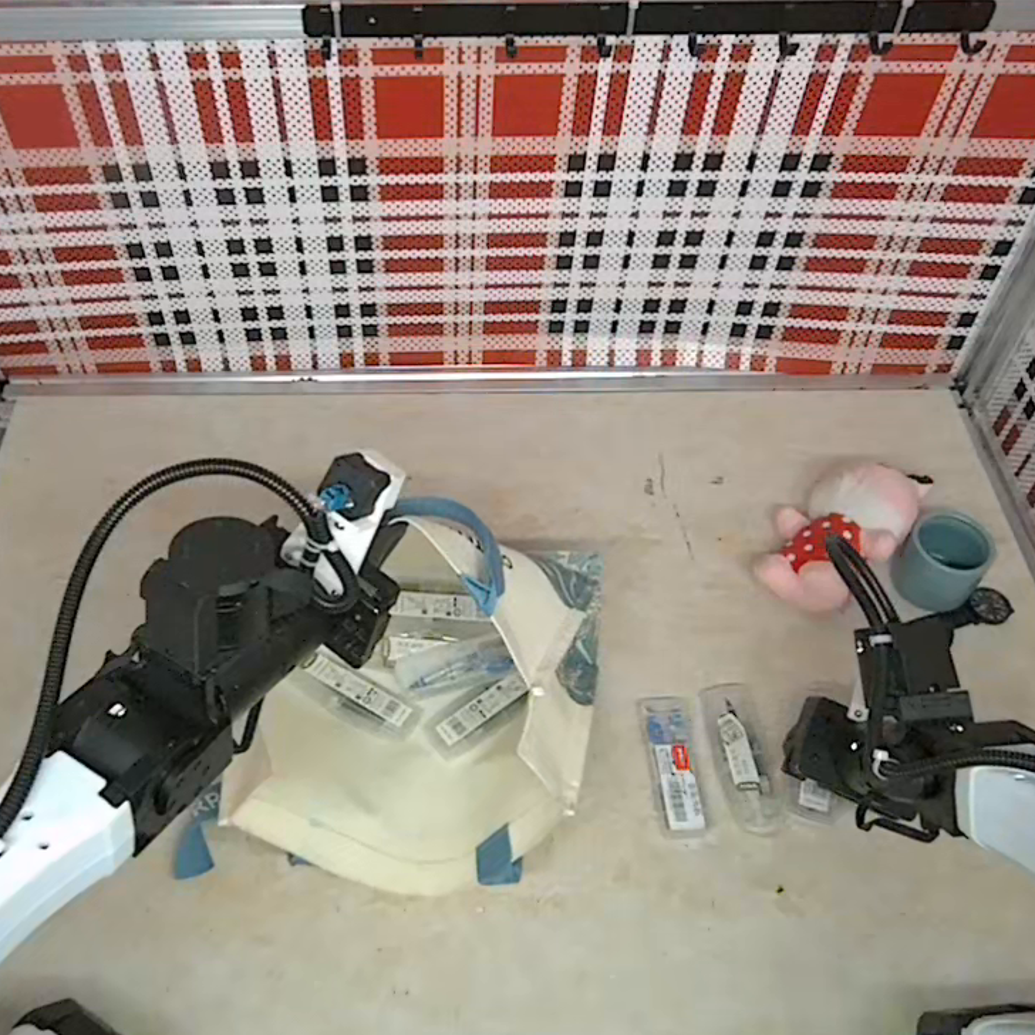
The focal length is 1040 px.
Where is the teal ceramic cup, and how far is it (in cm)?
(950, 553), 103.3 cm
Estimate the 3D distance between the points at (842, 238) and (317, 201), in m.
0.573
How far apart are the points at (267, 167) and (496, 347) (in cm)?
36.2
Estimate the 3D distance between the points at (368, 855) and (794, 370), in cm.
79.3
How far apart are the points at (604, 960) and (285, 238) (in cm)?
78.1
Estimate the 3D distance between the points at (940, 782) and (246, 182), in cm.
83.6
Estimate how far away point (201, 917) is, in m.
0.854
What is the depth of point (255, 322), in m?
1.234
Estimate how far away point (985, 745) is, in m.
0.644
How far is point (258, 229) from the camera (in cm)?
112.7
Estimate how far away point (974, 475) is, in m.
1.150
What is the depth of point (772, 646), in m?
1.016
